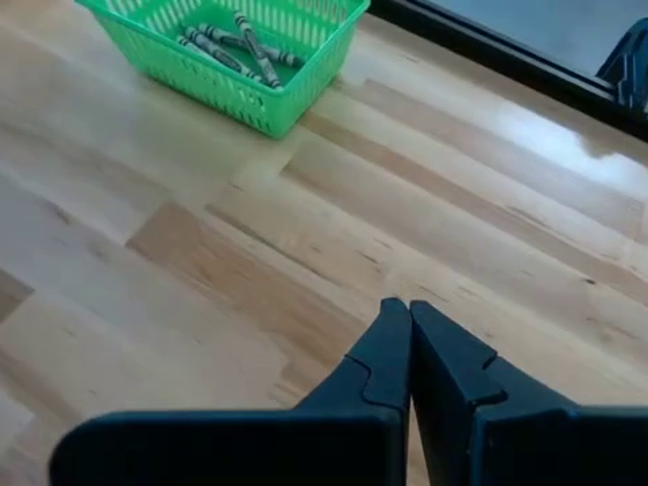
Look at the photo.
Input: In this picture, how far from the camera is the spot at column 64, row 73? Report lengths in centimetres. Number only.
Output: 32.6
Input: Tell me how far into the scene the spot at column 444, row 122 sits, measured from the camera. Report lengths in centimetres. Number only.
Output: 31.9
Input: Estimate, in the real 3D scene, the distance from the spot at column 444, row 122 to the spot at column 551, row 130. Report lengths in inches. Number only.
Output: 3.3
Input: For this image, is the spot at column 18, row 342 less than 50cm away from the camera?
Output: yes
